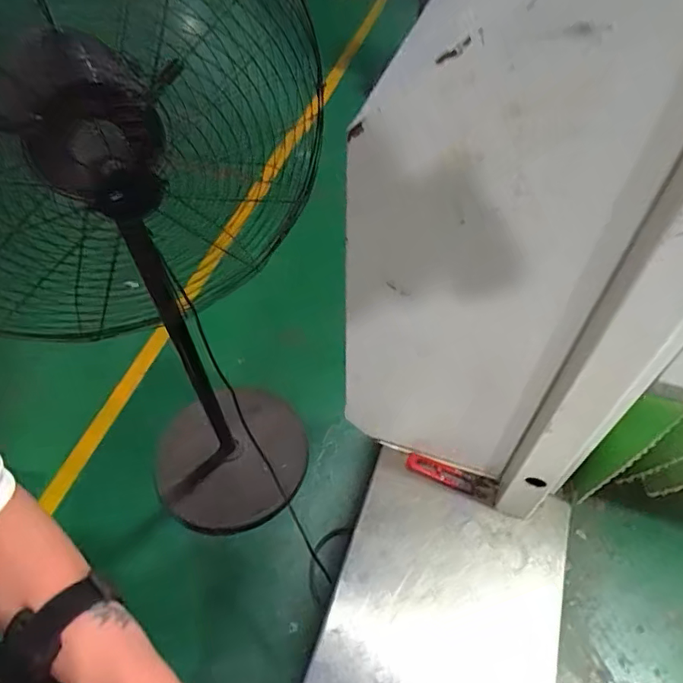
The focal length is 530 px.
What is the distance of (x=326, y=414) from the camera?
165.0 cm

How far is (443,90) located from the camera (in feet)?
1.013

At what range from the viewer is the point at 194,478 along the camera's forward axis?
1.330m

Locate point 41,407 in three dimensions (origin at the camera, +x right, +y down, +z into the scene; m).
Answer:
(-0.888, 0.195, 1.558)

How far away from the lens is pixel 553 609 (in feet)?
1.825

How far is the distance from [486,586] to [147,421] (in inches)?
41.23

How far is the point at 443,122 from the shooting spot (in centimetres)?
32.5

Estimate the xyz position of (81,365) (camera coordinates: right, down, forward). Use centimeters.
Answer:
(-76.5, 7.1, 155.0)

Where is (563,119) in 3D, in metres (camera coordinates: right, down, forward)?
(0.126, -0.126, 0.299)

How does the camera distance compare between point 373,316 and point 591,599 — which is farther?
point 591,599

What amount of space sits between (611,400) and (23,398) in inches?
63.51

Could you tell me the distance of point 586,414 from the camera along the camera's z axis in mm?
429

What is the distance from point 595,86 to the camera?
282 millimetres

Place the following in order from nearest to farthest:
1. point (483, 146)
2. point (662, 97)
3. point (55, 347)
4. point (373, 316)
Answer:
point (662, 97) → point (483, 146) → point (373, 316) → point (55, 347)

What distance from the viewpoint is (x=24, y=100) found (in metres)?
0.524

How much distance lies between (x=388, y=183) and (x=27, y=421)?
5.092 ft

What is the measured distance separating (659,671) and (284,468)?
0.873 meters

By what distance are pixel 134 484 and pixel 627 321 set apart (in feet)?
4.296

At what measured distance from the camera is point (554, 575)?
0.577 meters

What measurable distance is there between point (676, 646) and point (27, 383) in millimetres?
1617

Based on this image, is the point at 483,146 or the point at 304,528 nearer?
the point at 483,146

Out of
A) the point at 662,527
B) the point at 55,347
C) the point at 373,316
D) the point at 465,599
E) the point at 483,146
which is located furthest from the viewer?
the point at 55,347

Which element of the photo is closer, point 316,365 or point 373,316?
point 373,316
